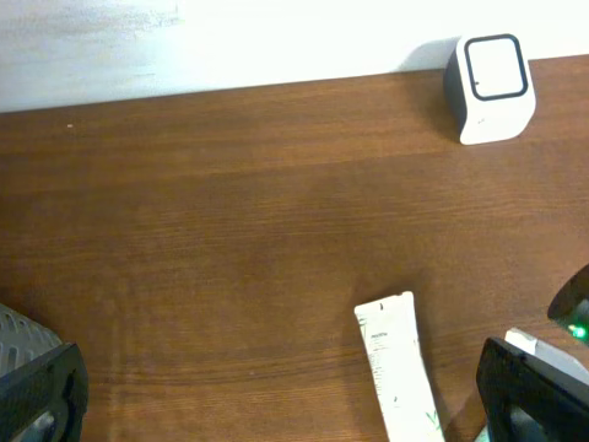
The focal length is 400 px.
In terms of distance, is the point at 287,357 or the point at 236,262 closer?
the point at 287,357

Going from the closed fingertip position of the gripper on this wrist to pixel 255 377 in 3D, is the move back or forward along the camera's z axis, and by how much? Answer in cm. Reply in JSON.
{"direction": "forward", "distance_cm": 35.0}

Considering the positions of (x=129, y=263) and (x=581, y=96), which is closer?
(x=129, y=263)

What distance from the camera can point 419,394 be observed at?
1.358ft

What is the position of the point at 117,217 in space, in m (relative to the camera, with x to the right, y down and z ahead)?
(-0.239, -0.004, 0.530)

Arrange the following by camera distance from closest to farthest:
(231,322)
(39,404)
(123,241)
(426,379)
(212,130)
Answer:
(39,404), (426,379), (231,322), (123,241), (212,130)

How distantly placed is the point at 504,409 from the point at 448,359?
401 mm

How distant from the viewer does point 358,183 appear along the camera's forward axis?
0.542 m

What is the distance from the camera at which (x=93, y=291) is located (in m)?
0.489

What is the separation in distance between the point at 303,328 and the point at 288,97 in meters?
0.343

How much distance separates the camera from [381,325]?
44.1 centimetres

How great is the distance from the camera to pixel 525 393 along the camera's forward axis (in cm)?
7.8

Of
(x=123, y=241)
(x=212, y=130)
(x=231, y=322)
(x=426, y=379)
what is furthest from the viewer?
(x=212, y=130)

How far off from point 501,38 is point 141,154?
51.2cm

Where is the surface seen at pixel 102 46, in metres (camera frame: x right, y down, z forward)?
(-0.260, -0.236, 0.529)

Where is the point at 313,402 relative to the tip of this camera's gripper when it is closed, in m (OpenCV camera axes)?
(0.024, 0.163, 0.338)

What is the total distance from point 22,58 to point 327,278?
507 millimetres

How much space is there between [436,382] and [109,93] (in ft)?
1.975

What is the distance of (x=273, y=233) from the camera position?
1.690ft

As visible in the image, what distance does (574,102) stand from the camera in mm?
587

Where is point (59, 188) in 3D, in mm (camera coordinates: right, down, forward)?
(-332, -46, 551)

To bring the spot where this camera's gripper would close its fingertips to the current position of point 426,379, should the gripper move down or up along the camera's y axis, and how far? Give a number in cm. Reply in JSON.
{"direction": "down", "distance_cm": 13.3}

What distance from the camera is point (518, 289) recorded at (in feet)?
1.569

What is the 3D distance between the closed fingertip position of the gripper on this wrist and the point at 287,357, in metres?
0.378

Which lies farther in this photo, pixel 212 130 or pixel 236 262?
pixel 212 130

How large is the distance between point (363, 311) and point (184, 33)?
1.387 feet

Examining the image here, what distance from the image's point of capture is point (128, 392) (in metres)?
0.441
